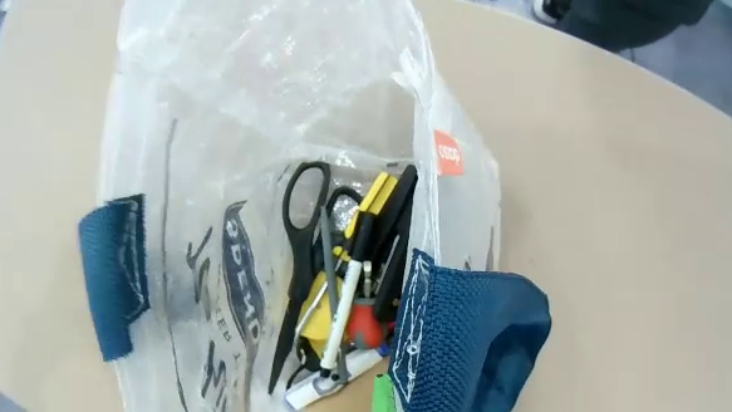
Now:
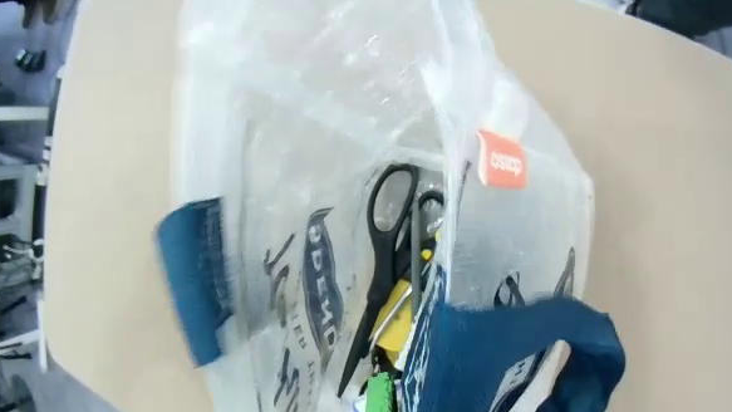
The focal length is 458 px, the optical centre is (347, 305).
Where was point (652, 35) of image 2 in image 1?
[559, 41]
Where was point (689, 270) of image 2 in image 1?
[590, 255]
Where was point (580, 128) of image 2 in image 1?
[485, 126]
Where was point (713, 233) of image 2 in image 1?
[613, 220]
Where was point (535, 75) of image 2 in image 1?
[444, 77]
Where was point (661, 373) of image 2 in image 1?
[566, 352]
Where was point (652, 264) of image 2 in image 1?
[553, 250]
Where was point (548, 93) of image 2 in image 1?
[455, 94]
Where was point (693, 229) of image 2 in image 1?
[593, 217]
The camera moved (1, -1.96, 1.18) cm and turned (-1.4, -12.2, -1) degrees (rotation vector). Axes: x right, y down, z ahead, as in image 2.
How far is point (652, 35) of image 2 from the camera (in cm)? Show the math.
Match in image 1: (559, 41)
Lens distortion: too large to triangulate
Depth: about 26.9 cm
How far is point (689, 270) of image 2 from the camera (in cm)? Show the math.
Match in image 1: (590, 255)
Lens distortion: too large to triangulate
Depth: about 29.4 cm
